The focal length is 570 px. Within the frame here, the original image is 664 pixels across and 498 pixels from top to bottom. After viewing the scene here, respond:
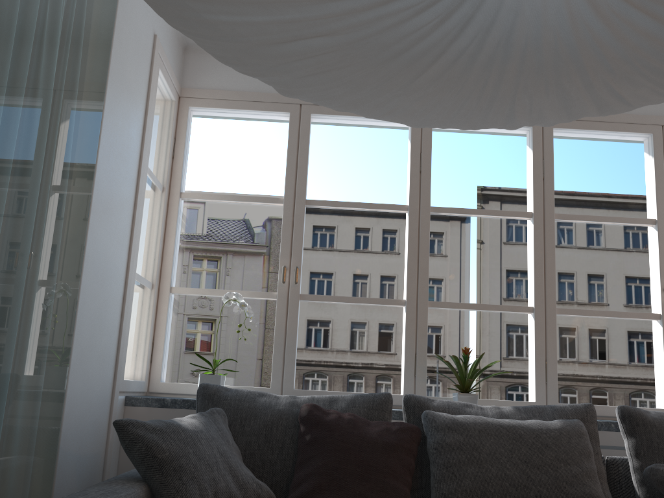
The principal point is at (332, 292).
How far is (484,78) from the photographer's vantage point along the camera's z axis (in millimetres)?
1050

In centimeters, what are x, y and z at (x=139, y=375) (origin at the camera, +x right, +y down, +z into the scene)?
(-606, 261, 1807)

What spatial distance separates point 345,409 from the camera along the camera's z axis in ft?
7.69

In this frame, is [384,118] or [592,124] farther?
[592,124]

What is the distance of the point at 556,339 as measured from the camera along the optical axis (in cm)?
304

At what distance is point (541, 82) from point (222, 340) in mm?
60450

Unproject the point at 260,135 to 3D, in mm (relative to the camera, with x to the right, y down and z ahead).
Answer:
(-3700, -8143, 29878)

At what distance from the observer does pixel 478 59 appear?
39.4 inches

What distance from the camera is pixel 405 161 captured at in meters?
28.4

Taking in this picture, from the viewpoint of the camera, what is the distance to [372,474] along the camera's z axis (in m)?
2.06

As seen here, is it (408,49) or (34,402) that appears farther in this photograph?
(34,402)

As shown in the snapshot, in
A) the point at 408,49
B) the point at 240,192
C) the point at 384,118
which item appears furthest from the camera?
the point at 240,192

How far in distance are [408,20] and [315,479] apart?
5.25 feet

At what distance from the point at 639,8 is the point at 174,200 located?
2.63 metres

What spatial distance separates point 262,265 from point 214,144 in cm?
3090

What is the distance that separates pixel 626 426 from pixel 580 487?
0.48 metres

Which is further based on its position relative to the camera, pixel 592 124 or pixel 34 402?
pixel 592 124

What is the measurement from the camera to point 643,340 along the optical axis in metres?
46.5

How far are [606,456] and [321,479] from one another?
143 centimetres

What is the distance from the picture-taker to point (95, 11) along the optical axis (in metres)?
2.09

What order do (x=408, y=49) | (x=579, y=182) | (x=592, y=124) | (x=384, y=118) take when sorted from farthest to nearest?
1. (x=579, y=182)
2. (x=592, y=124)
3. (x=384, y=118)
4. (x=408, y=49)

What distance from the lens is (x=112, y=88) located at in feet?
7.49

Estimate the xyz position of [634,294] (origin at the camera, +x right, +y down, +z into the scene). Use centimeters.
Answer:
(2501, 16, 4740)
